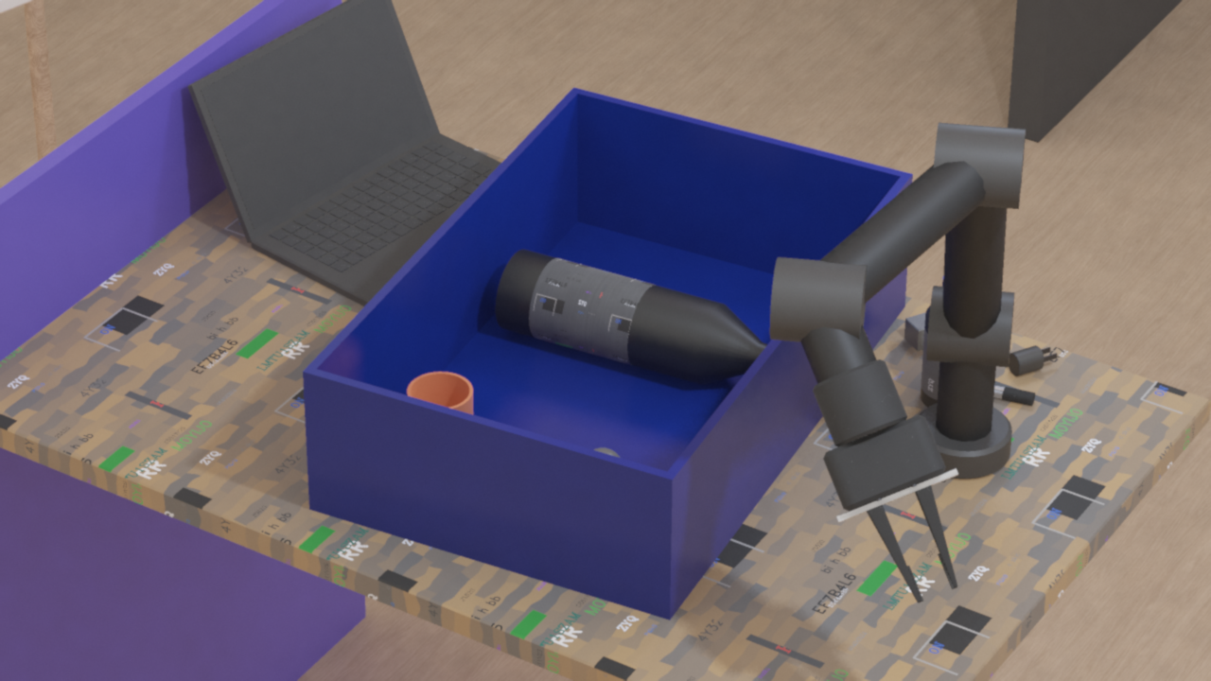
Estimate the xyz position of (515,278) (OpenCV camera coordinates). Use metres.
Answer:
(-0.095, -0.065, 4.116)

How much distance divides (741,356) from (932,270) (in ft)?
5.494

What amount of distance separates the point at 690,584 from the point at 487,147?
222.8cm

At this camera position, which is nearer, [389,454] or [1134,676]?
[389,454]

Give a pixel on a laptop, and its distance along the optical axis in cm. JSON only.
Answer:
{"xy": [336, 148], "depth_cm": 438.3}

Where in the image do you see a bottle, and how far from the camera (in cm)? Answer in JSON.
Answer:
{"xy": [623, 319], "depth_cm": 406.8}

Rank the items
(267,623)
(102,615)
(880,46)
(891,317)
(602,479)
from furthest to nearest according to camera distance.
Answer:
(880,46) → (267,623) → (102,615) → (891,317) → (602,479)

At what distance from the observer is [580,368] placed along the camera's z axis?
411.8 cm

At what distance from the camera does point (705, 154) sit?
4220 millimetres

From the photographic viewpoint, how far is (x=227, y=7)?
20.659ft

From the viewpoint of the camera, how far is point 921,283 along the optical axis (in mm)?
5651

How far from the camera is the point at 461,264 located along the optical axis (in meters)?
4.084

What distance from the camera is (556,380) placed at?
4099mm

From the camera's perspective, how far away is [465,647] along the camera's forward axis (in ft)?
16.293

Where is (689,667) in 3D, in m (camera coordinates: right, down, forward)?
(0.080, 0.312, 3.719)

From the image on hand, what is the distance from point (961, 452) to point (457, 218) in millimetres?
577

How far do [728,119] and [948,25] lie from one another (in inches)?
18.29

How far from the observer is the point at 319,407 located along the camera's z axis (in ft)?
12.589

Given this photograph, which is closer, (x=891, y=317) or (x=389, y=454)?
(x=389, y=454)
